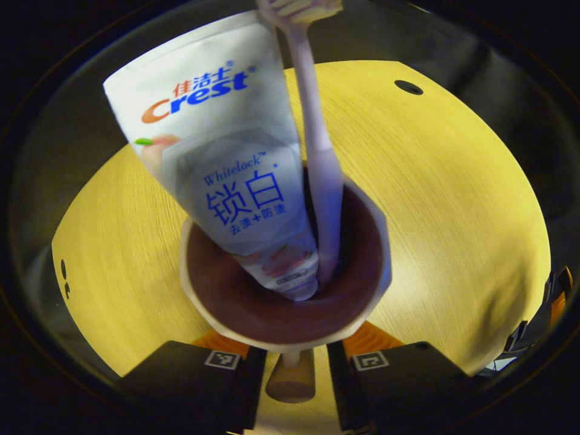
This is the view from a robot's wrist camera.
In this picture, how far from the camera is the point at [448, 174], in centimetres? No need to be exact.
The point at [448, 174] sits about 18 centimetres away.
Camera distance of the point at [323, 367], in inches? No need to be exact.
Around 5 inches.
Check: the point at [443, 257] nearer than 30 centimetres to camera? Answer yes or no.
Yes
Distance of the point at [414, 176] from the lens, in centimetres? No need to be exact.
The point at [414, 176] sits about 17 centimetres away.
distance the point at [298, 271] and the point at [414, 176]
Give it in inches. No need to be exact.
The distance is about 7 inches.
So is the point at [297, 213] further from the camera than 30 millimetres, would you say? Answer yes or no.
Yes
